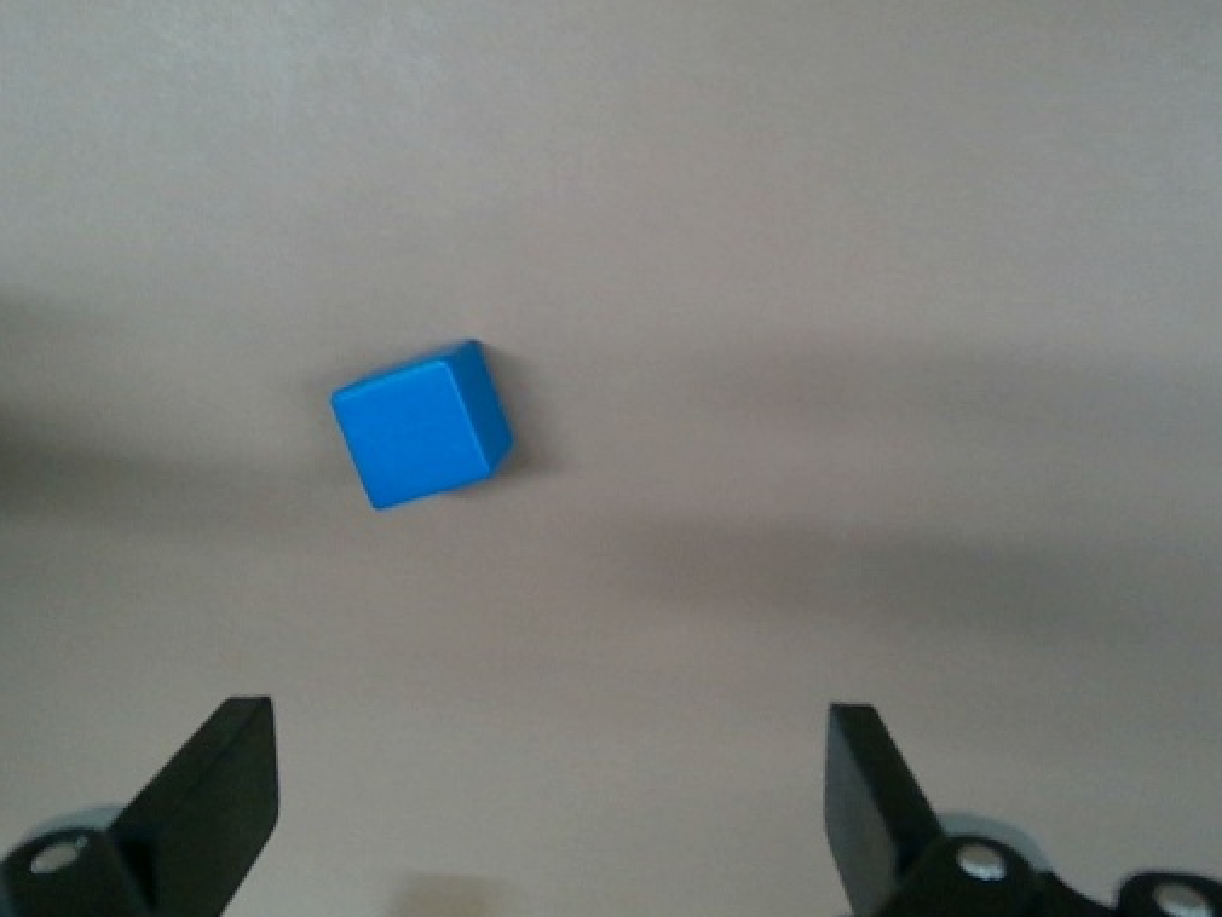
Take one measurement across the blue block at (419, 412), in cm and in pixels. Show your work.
True size ≈ 5.0 cm
Edges: (402, 364), (446, 489)
Size in pixels = √((446 − 402)² + (489 − 364)²) = 133 px
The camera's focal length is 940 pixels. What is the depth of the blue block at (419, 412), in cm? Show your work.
Depth = focal length × true size ÷ size in pixels = 940 × 5.0 ÷ 133 = 35.3 cm
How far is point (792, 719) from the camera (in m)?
0.423
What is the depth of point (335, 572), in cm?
42.3
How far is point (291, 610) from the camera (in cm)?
42.8
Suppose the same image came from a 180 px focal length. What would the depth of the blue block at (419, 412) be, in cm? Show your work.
Depth = focal length × true size ÷ size in pixels = 180 × 5.0 ÷ 133 = 6.8 cm
